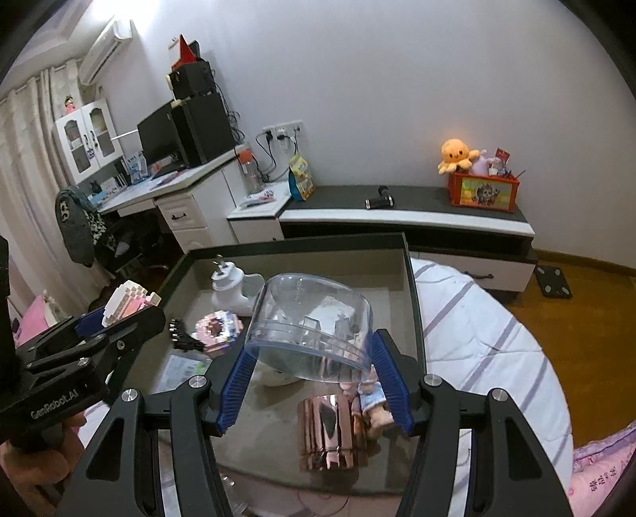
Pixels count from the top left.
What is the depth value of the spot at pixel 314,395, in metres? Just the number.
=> 0.189
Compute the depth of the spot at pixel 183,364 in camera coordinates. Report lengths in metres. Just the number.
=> 0.195
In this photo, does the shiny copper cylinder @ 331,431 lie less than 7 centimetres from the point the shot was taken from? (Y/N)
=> N
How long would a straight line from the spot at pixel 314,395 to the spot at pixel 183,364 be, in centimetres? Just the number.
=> 12.4
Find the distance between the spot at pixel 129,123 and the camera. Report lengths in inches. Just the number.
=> 53.7
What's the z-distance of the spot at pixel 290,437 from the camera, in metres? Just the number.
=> 0.163
